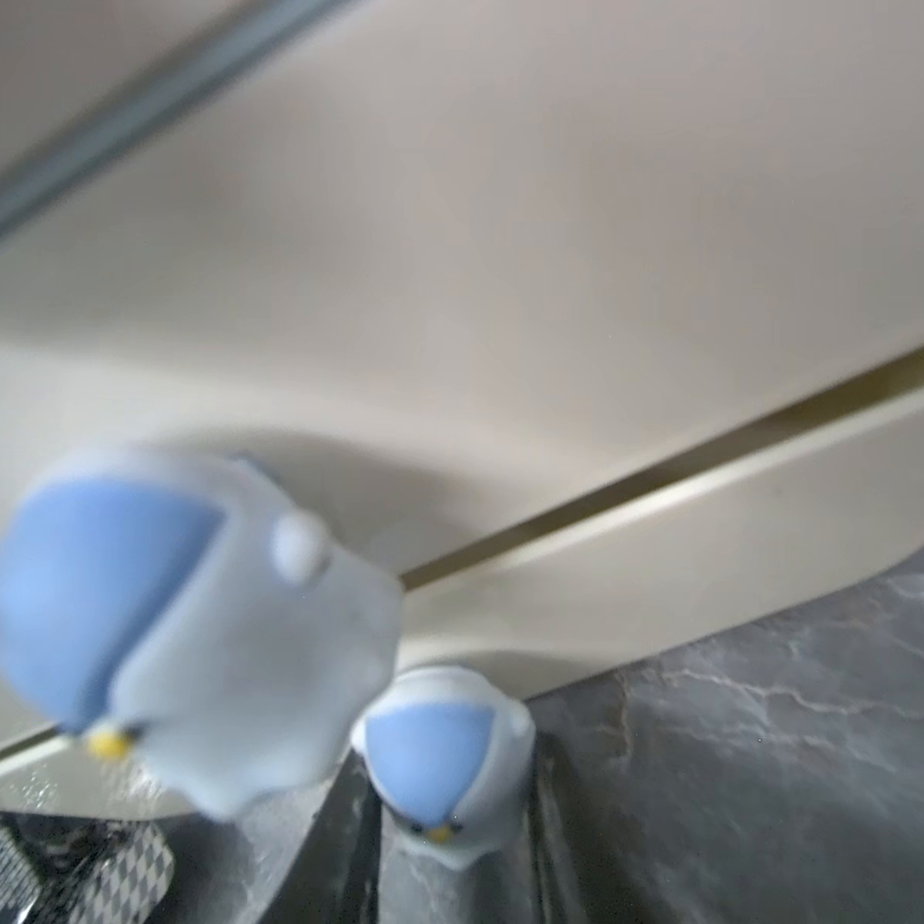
Do you know how wide the plush bird near [446, 736] is?
approx. 26 mm
Estimate depth: the plush bird near [446, 736].
approx. 78 mm
